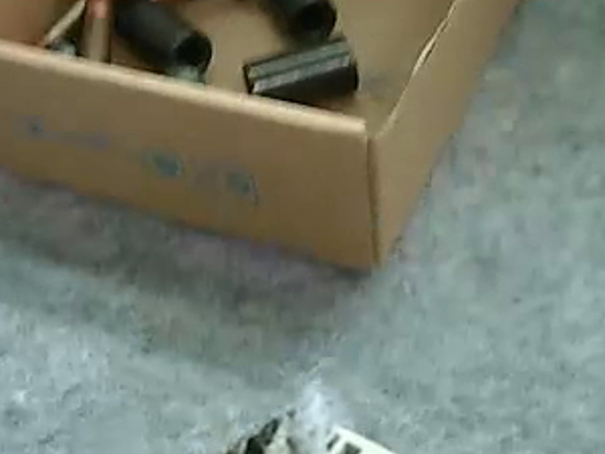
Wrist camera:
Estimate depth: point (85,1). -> around 326 millimetres
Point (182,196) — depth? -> around 262 millimetres
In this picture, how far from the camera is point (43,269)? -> around 268 millimetres
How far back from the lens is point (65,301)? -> around 259 millimetres
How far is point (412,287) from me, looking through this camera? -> around 250 millimetres
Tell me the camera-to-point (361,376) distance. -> around 231 millimetres
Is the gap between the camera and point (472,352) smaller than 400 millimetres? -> yes
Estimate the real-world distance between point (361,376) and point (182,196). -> around 75 millimetres
